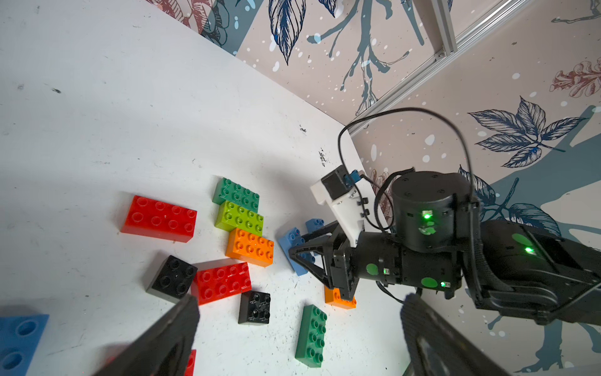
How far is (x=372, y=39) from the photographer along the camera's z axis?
24.90 inches

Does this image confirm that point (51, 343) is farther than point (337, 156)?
No

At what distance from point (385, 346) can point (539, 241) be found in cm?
33.8

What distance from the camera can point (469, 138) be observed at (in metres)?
0.647

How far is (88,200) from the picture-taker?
7.97 inches

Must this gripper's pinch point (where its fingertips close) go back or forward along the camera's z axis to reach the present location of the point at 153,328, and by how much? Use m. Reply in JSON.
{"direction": "back", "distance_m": 0.022}

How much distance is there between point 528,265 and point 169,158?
0.403 metres

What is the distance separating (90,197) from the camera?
8.06 inches

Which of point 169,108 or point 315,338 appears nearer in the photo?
point 315,338

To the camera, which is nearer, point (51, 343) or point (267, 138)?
point (51, 343)

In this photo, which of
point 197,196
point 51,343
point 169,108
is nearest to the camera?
point 51,343

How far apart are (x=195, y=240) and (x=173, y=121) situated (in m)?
0.169

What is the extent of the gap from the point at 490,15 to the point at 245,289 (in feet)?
3.177

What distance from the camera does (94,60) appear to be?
26.7cm

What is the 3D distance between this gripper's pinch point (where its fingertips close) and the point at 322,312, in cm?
26.6

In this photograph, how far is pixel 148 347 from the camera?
0.215ft

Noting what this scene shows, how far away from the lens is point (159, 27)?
37.5cm

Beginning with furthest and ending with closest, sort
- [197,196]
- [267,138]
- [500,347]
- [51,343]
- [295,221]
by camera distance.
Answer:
[500,347]
[267,138]
[295,221]
[197,196]
[51,343]

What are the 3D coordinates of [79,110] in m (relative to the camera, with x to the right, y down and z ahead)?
(-0.241, -0.075, 0.231)

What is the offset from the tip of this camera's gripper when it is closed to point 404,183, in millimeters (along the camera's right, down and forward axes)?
(110, -51, 125)

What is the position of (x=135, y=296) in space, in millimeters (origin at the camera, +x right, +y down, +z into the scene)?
(-152, 98, 195)

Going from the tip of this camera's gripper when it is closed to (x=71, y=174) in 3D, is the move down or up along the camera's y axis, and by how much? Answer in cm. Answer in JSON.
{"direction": "up", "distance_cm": 5.9}

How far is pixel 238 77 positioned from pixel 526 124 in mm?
754

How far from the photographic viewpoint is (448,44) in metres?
0.669

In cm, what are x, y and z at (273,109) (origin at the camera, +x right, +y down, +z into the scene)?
(-6.4, -17.5, 53.1)

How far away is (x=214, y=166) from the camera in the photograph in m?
0.324

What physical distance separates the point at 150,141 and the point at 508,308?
1.372ft
